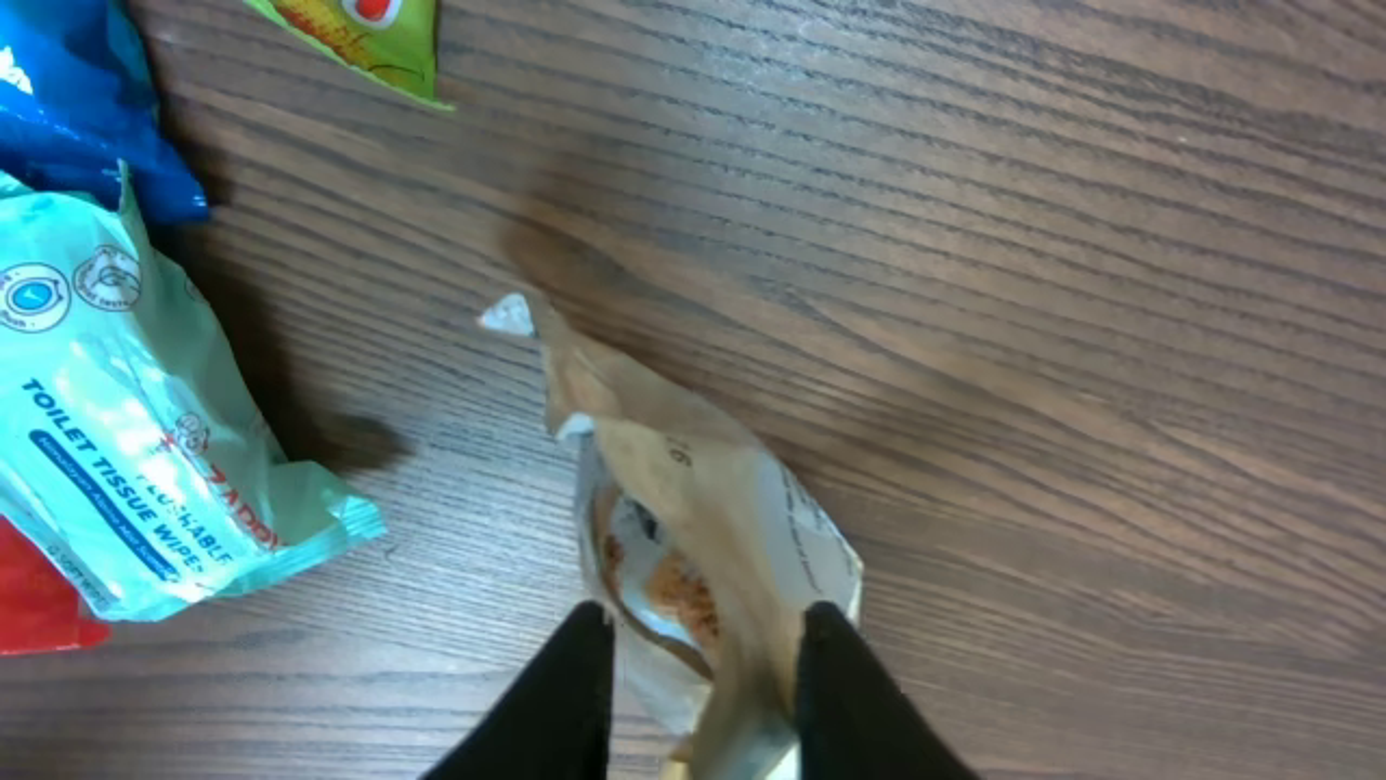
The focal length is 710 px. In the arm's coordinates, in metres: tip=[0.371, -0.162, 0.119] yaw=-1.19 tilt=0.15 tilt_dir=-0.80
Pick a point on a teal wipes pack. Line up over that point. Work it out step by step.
Teal wipes pack: pixel (157, 495)
Going straight down, the gripper lands at: (634, 340)
Gap right in the image ≈ -0.116 m
Gap up in the image ≈ -0.019 m
Image right, in the arm's axes = (cos(yaw), sin(yaw)) = (cos(-1.19), sin(-1.19)) = (0.372, -0.928)
Image up, in the arm's axes = (-sin(yaw), cos(yaw)) = (0.928, 0.372)
Move = gap right · image right + gap up · image up = -0.116 · (0.372, -0.928) + (-0.019) · (0.928, 0.372) = (-0.061, 0.101) m
New position = tip + move = (0.371, -0.162) + (-0.061, 0.101) = (0.310, -0.061) m
Length of the move = √((-0.061)² + 0.101²) = 0.118 m
Lined up before the move (within 0.02 m)? 0.118 ≥ 0.02, so no
